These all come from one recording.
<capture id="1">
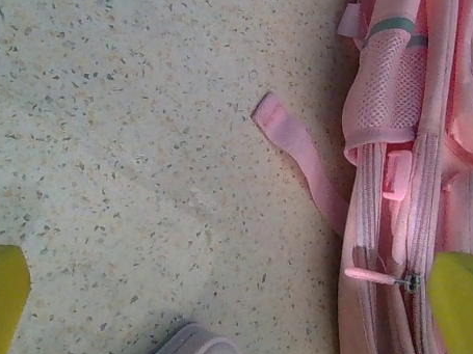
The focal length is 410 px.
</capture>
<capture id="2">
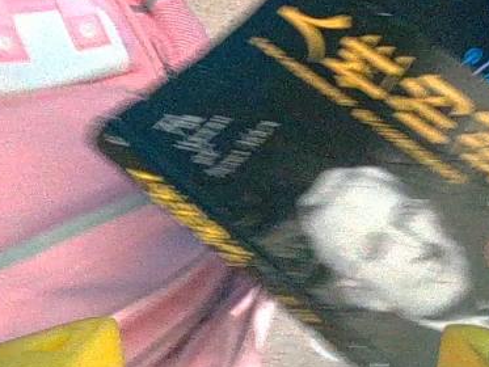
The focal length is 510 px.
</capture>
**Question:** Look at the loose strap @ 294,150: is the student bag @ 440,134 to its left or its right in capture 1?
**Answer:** right

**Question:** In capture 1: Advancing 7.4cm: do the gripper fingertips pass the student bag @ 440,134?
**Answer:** nope

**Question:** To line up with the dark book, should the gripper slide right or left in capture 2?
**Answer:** right

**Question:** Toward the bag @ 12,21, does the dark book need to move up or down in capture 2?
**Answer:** up

